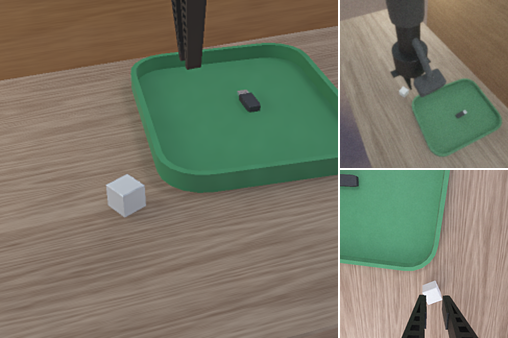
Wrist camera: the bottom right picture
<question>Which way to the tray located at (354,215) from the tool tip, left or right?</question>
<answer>From what I can see, left.</answer>
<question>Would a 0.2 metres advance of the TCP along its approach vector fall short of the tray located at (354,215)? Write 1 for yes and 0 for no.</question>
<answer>0</answer>
